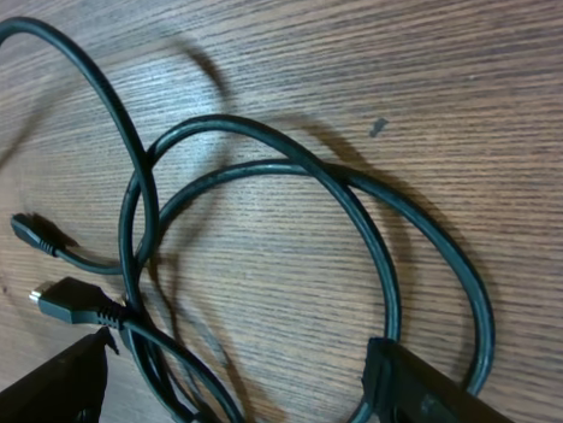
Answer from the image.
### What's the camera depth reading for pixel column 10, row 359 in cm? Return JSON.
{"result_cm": 25.7}

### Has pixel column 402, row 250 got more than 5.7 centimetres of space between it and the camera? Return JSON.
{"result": true}

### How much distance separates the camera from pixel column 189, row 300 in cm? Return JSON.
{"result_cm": 17.6}

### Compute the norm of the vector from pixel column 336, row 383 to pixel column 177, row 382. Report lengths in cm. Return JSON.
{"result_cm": 8.4}

